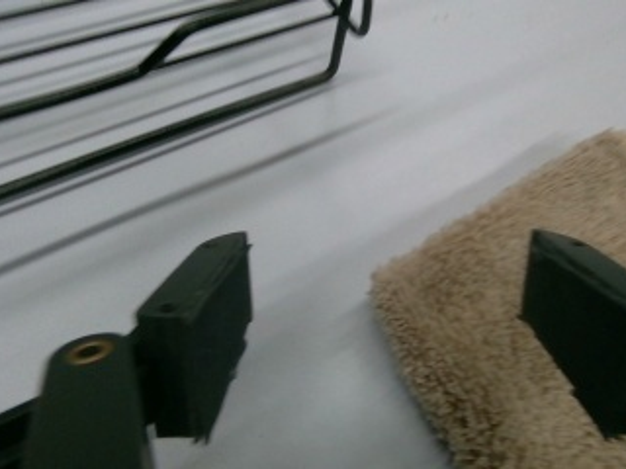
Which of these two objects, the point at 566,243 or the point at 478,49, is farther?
the point at 478,49

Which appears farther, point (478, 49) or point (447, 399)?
point (478, 49)

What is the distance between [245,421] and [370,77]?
0.463 feet

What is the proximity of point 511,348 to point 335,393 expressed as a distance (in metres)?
0.051

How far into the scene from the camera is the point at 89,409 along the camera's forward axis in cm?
5.3

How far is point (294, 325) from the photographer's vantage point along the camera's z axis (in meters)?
0.130

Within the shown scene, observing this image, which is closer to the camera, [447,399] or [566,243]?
[566,243]

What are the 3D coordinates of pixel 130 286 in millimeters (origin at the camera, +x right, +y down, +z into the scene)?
(-55, 16, 132)

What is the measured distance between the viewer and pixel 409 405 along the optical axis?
0.121 meters

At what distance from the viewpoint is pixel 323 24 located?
0.630 feet

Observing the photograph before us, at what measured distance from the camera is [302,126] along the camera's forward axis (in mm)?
165

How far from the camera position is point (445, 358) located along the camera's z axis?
4.37 inches

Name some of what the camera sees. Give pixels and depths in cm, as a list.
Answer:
- towel (484, 307): 11.9 cm

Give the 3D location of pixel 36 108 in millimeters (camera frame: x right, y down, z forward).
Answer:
(-99, -45, 158)

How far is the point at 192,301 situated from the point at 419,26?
18.4cm

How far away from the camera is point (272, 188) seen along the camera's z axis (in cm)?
15.1

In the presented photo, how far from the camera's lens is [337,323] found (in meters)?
0.131

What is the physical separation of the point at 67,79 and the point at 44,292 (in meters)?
0.085
